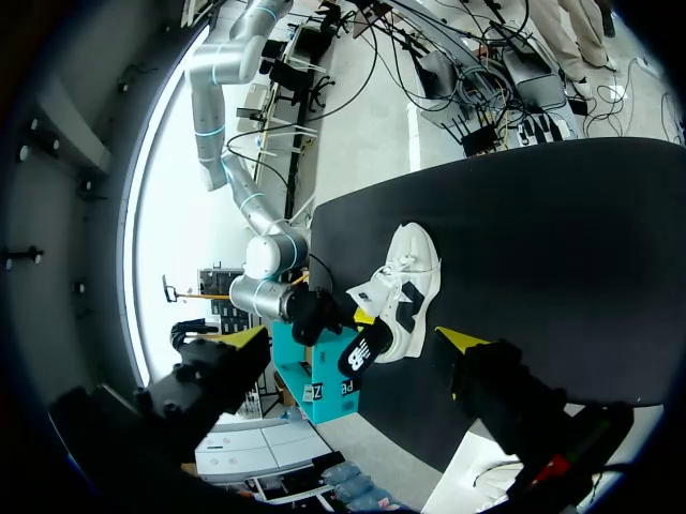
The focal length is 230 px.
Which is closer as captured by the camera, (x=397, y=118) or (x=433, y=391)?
(x=433, y=391)

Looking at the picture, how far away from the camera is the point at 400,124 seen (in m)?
1.574

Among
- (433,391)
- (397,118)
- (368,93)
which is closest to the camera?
(433,391)

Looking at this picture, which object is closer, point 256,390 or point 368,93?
point 368,93

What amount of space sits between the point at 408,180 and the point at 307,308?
0.357 metres

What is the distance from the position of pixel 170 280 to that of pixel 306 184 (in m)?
2.411

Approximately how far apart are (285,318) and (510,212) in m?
0.486

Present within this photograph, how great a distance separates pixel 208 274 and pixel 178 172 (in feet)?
5.185

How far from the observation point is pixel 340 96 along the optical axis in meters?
2.445

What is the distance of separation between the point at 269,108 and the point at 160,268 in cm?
272.1

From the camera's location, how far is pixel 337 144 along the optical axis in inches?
95.14

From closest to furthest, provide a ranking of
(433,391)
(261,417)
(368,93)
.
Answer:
(433,391) → (368,93) → (261,417)

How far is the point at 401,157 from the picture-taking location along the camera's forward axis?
61.76 inches

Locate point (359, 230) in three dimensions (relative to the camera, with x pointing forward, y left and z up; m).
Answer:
(0.640, -0.024, 0.053)

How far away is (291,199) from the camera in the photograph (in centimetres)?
352.3

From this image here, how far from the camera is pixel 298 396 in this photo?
2.084 feet

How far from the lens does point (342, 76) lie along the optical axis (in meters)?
2.445

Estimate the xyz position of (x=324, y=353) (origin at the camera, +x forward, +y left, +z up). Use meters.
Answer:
(0.521, 0.067, -0.263)

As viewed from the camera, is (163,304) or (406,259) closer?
(406,259)

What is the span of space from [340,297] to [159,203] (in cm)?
319.2

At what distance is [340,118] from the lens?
7.879 ft

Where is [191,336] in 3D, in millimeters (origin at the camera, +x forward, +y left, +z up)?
(2047, 1908, -1046)

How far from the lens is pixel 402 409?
445 mm
